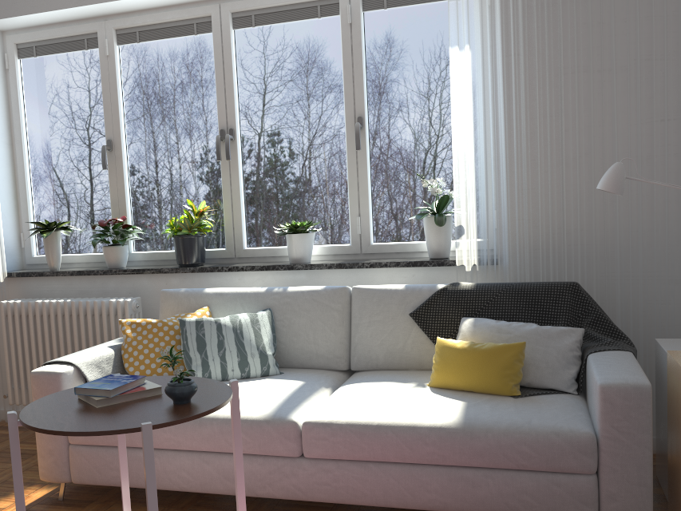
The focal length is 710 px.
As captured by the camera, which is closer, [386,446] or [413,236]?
[386,446]

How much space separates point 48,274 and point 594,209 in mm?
3077

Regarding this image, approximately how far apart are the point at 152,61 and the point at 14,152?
1120 mm

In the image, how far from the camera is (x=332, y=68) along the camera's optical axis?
3941 millimetres

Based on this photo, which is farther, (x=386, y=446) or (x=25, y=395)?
(x=25, y=395)

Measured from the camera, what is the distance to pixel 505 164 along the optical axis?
11.3ft

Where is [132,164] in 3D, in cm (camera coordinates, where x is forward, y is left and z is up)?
(432, 127, 56)

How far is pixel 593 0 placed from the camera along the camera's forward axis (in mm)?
3276

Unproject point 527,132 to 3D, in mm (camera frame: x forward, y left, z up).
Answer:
(3391, -881, 577)

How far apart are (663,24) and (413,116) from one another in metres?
1.25

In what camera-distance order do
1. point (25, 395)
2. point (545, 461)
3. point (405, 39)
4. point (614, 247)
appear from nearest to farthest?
point (545, 461)
point (614, 247)
point (405, 39)
point (25, 395)

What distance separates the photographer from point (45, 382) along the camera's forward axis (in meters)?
2.94

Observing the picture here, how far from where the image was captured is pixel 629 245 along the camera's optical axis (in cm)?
329

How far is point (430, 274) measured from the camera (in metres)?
3.62

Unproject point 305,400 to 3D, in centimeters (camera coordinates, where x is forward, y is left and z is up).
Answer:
(288, 14, -59)

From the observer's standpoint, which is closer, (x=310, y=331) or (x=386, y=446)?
(x=386, y=446)

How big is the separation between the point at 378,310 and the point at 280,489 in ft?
3.26

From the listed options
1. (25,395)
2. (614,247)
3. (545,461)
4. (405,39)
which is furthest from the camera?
(25,395)

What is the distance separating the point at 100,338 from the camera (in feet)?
12.9

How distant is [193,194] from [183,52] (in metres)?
0.83

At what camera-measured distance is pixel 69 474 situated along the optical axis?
2962 millimetres

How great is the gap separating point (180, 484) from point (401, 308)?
124 centimetres

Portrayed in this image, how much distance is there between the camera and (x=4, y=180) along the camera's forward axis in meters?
4.42
